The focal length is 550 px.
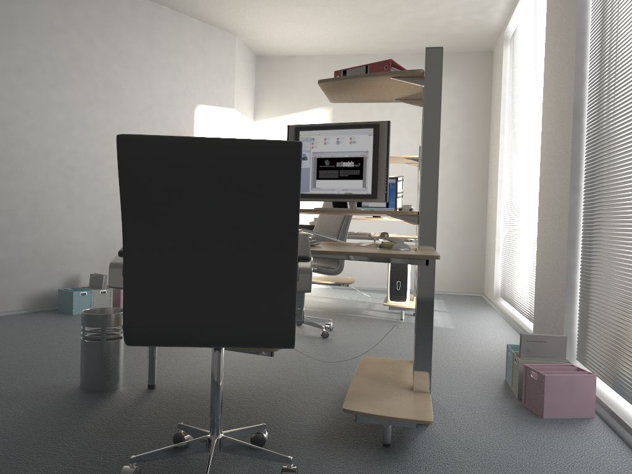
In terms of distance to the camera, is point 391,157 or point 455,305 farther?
point 455,305

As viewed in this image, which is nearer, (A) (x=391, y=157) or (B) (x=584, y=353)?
(B) (x=584, y=353)

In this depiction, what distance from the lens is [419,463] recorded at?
1.91 meters

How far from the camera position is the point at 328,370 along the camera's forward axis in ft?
10.1

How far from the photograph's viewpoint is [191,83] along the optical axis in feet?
19.3

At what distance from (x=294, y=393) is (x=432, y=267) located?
95 cm

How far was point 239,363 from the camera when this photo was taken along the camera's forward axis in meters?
3.17

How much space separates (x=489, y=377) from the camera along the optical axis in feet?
9.98

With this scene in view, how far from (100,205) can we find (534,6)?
4.23 meters

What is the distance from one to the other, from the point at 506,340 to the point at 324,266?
4.79 ft

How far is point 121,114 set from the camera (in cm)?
525

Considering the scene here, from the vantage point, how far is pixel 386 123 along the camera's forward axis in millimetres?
2520

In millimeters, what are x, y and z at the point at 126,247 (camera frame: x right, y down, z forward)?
(-522, 30, 1511)

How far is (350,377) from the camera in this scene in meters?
2.96

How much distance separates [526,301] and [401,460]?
3.04m

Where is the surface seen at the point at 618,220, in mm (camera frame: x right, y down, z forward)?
(1430, -77, 2591)

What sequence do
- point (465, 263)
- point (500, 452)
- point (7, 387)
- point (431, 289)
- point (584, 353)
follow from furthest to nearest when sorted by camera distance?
point (465, 263) → point (584, 353) → point (7, 387) → point (431, 289) → point (500, 452)

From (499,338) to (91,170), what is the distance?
3.81m

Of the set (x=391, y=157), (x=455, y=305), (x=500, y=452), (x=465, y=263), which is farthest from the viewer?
(x=465, y=263)

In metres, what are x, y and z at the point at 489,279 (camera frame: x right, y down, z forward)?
(2.00, 0.50, 6.34)

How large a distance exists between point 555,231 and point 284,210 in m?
2.51

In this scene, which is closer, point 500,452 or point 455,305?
point 500,452

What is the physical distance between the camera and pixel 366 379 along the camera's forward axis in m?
2.43
